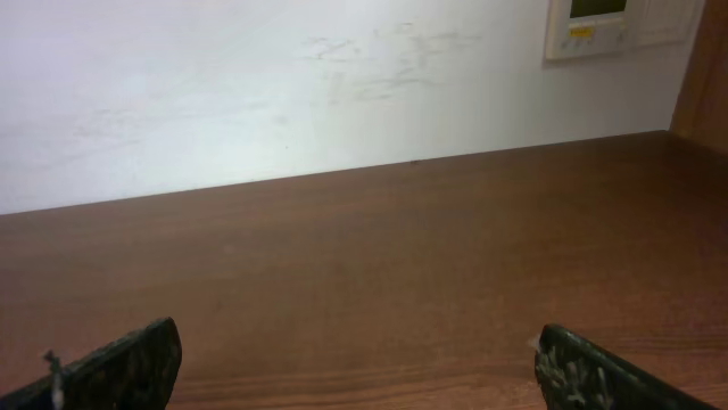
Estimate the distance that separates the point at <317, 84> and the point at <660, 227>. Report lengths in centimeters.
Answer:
47.6 cm.
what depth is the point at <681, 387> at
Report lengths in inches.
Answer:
9.8 in.
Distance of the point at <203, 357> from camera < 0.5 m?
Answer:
Yes.
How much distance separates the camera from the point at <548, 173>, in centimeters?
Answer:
54.1 cm.
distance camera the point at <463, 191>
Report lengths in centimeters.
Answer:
52.3 cm.
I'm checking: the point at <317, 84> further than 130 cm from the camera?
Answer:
No.
